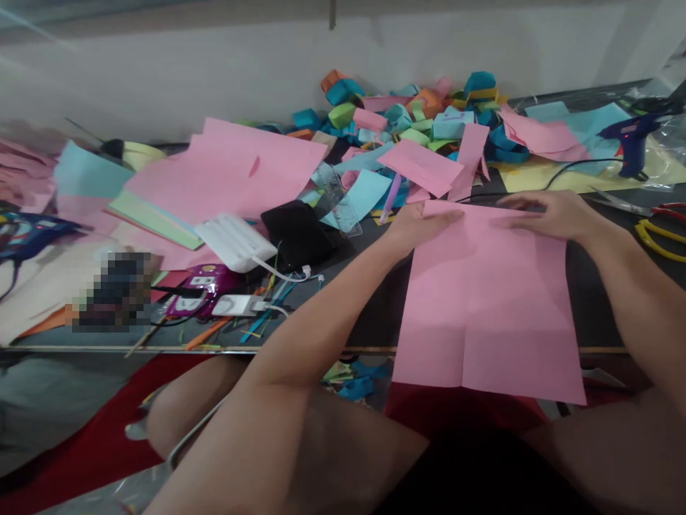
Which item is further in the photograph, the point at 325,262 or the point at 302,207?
the point at 302,207

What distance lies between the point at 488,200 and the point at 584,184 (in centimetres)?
16.7

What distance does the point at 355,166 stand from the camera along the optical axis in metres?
0.44

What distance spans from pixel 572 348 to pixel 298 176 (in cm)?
56.7

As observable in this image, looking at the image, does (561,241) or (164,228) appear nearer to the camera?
(561,241)

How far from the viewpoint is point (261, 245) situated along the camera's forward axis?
0.40 m

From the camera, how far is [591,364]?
43.5cm

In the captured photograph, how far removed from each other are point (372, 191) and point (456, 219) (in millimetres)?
191

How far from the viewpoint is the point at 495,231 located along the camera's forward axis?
25.5 cm

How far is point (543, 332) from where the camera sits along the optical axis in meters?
0.21

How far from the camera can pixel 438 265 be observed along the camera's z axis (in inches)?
10.84

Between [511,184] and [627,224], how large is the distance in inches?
7.51

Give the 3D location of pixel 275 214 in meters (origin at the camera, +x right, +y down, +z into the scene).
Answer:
(-0.107, -0.098, 0.457)

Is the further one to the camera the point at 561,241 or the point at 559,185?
the point at 559,185

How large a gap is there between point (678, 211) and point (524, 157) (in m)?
0.26

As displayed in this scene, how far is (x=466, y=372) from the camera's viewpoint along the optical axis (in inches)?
9.04

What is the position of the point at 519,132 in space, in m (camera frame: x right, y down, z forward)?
(0.304, -0.300, 0.327)

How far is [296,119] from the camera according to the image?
556mm

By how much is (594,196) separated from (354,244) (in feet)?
1.32

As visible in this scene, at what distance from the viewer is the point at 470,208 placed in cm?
26.1

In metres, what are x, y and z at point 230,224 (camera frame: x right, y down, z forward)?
(-0.169, -0.070, 0.454)
